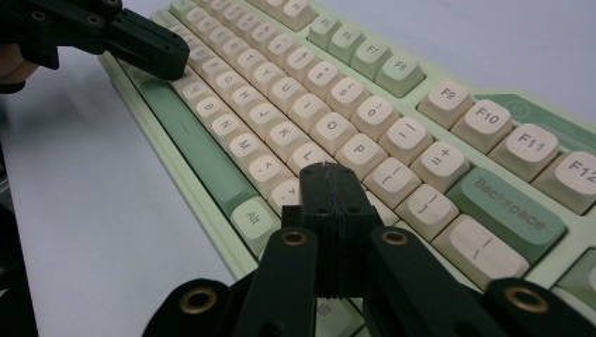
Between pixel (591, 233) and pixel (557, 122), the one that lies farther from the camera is pixel (557, 122).
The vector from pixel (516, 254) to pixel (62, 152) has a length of 27.1 cm.
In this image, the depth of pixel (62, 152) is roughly 21.7 cm.
